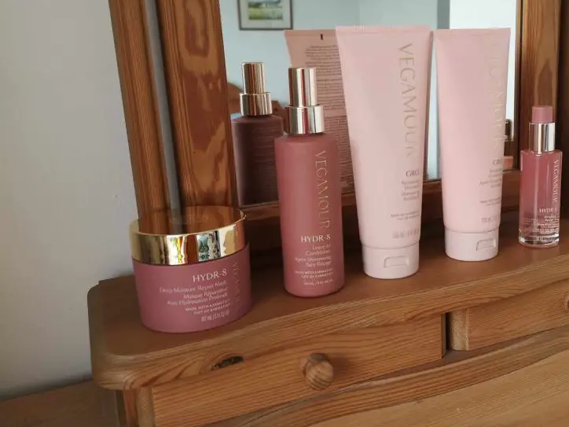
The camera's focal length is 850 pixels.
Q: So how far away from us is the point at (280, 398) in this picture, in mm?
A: About 638 mm from the camera.
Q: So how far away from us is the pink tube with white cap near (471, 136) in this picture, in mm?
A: About 712 mm from the camera.
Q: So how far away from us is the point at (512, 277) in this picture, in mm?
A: About 704 mm from the camera.
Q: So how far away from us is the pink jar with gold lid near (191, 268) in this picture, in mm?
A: About 598 mm from the camera.
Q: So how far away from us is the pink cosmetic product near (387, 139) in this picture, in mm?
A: About 672 mm from the camera.
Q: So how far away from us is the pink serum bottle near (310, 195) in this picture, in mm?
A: About 638 mm from the camera.
